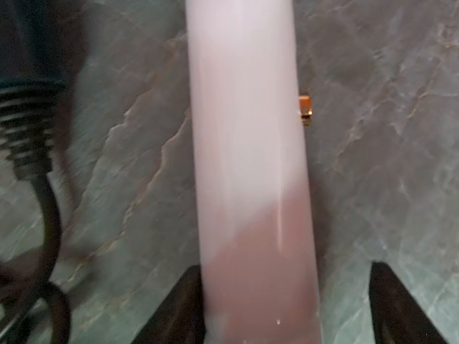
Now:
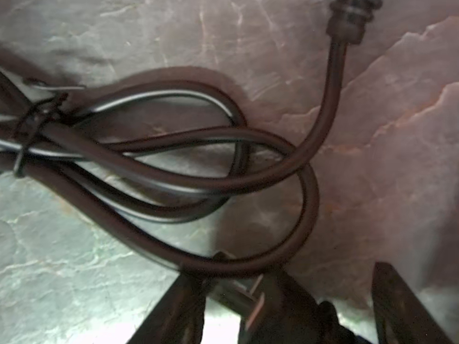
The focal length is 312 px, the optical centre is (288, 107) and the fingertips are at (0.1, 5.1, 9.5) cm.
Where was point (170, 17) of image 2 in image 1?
out of view
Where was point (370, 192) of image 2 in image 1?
[144, 268]
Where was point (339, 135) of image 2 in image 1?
[96, 240]
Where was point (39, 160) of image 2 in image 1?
out of view
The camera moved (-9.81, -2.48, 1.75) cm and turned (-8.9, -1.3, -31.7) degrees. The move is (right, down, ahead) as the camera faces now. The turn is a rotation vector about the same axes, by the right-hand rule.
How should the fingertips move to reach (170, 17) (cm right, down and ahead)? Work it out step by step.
In image 1: out of view, so can't triangulate
Estimated depth ≈ 10.3 cm
Right of the camera ≈ -3.9 cm
Down from the camera ≈ -2.8 cm
From the fingertips = (right, down, depth) − fingertips = (-3.9, -2.8, 10.3) − (0.1, 5.1, 9.5) = (-4.0, -7.9, 0.8) cm
Between the fingers? no
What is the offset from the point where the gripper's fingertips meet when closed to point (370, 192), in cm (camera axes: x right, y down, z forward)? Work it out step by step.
In image 1: (144, 268)
Lens distortion: small
With the camera's turn undone = (144, 268) rotated by (8.9, 1.3, 31.7) degrees = (111, 122)
Parallax in x = 111 − 370 = -259 px
Pixels from centre = 111 − 288 = -177 px
Depth = (focal length × move right − pixels from centre × move ahead) / parallax = (312 × (-9.81) − (-177) × 1.75) / (-259) = (-3060.72 − (-309.75)) / (-259) = -2750.97 / (-259) = 10.6 cm
Right of the camera ≈ 2.8 cm
Down from the camera ≈ 2.7 cm
From the fingertips = (right, down, depth) − fingertips = (2.8, 2.7, 10.6) − (0.1, 5.1, 9.5) = (2.7, -2.4, 1.1) cm
Between the fingers? no
